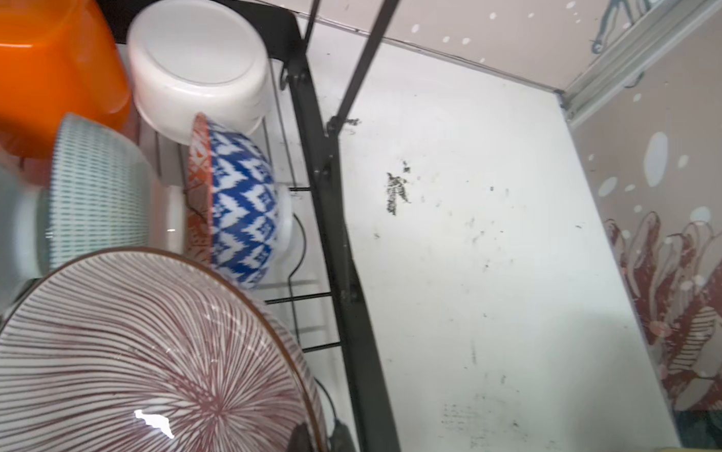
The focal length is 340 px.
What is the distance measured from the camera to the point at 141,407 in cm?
12.0

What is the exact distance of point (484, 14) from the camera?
503 millimetres

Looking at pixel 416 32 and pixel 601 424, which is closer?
pixel 601 424

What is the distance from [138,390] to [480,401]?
271mm

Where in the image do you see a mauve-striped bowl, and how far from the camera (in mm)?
(144,399), 121 mm

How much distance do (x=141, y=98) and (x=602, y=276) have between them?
0.495 meters

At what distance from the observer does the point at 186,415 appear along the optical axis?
0.411ft

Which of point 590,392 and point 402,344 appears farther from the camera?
point 590,392

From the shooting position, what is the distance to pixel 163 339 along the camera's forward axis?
11.8 centimetres

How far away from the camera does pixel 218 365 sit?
12.4 cm

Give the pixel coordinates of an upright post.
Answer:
(380, 27)

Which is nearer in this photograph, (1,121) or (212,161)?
(212,161)

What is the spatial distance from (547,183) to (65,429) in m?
0.503

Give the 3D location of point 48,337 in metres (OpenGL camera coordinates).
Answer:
(-0.101, -0.034, -0.098)

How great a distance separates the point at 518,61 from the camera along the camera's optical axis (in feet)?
1.845

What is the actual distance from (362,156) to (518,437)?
27.8cm

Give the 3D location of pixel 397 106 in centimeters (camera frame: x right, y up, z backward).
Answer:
(4.0, 13.2, -42.8)

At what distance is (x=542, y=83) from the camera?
0.595 metres

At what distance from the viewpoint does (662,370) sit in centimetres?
45.4
